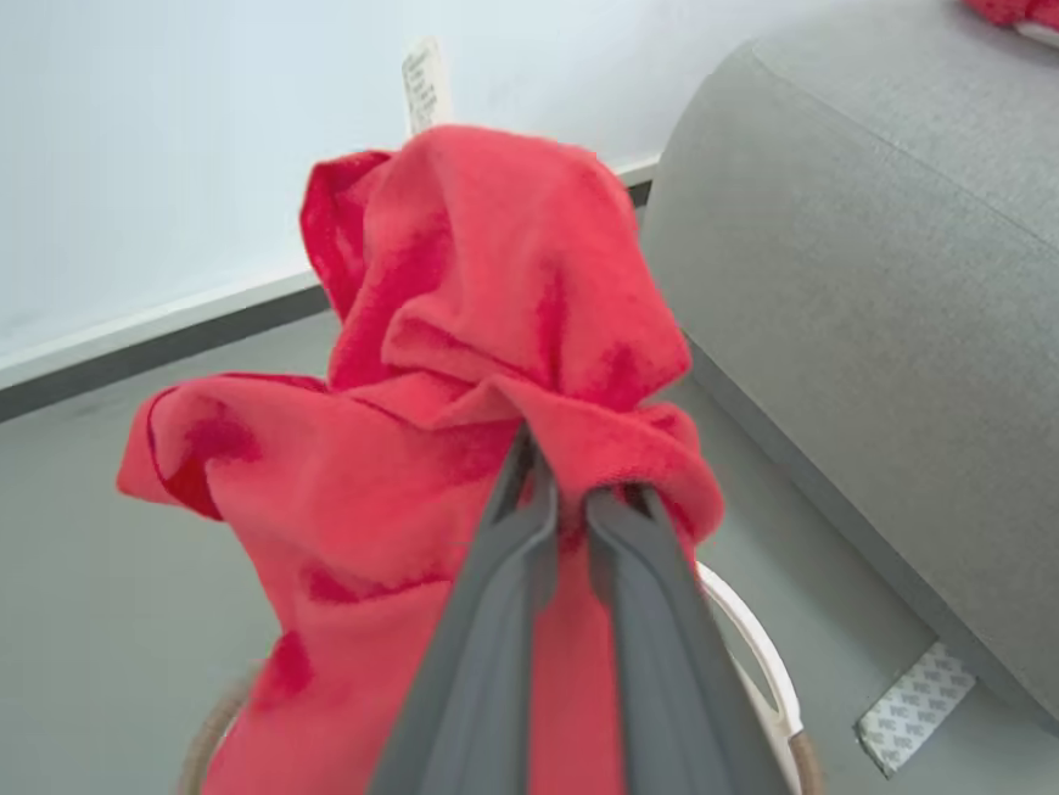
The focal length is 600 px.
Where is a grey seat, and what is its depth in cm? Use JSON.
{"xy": [992, 236], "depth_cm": 32.5}
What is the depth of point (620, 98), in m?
0.703
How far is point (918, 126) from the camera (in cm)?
36.0
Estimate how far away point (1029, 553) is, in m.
0.343
